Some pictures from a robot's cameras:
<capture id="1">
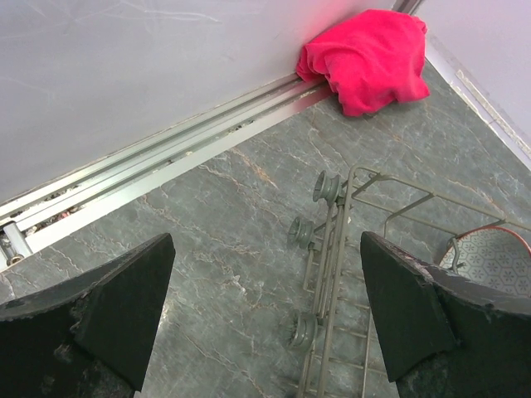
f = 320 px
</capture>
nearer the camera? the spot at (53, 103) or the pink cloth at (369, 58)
the spot at (53, 103)

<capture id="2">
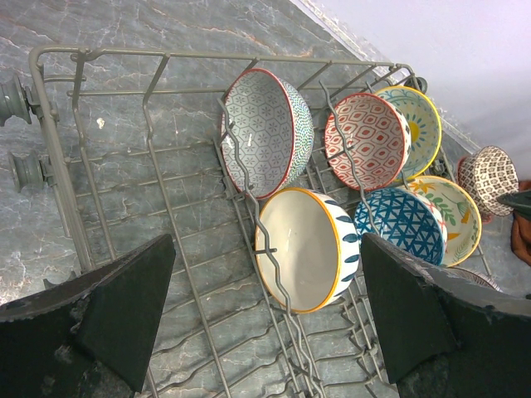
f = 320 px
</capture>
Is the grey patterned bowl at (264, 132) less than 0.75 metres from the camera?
yes

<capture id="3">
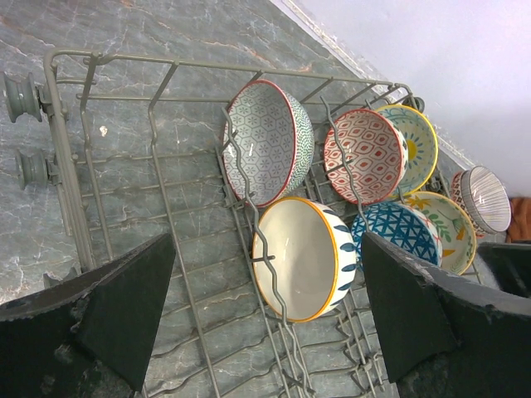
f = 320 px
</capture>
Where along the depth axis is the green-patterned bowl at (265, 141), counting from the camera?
0.327 metres

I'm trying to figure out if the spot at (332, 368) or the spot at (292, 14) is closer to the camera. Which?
the spot at (332, 368)

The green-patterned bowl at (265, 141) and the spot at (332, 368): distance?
0.266 metres

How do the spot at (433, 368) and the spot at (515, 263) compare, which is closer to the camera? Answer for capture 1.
the spot at (433, 368)

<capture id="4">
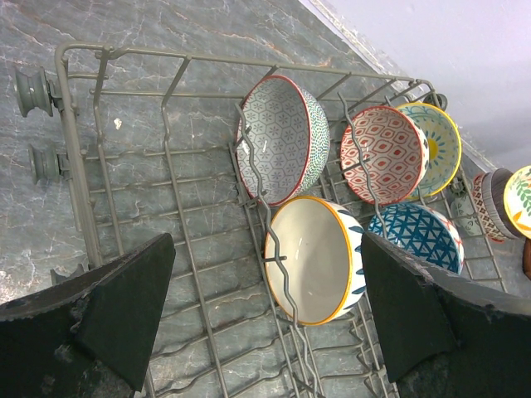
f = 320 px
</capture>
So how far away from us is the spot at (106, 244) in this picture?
0.265 metres

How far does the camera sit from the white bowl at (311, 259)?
0.286 metres

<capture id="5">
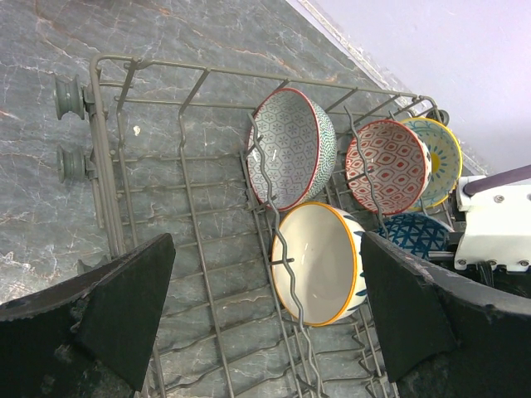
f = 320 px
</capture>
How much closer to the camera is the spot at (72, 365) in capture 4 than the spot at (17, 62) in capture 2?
0.194 metres

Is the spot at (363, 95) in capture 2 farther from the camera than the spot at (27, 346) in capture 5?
yes

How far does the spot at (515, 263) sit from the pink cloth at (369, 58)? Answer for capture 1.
0.276 metres

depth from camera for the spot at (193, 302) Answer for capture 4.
0.292 metres

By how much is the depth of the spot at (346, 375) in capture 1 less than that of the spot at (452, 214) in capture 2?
0.105 metres

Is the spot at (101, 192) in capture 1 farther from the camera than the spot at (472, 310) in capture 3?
yes

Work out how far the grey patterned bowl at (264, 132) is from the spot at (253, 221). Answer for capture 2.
0.097 metres

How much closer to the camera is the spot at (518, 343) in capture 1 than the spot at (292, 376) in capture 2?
0.281 metres

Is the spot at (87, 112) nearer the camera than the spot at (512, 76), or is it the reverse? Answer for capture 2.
the spot at (87, 112)

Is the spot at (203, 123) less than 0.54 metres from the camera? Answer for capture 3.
yes

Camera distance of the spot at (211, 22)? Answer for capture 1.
0.316 metres

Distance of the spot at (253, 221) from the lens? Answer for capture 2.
0.353 metres

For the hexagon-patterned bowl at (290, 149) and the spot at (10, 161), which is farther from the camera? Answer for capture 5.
the hexagon-patterned bowl at (290, 149)

